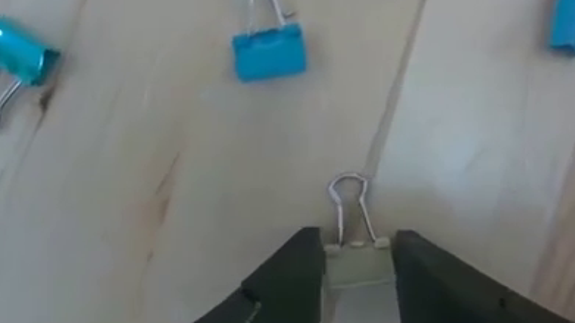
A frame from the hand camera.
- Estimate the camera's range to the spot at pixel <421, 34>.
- 9.2 centimetres.
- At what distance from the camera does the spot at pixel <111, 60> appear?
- 9.3 centimetres.
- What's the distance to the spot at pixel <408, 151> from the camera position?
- 9.4 centimetres.
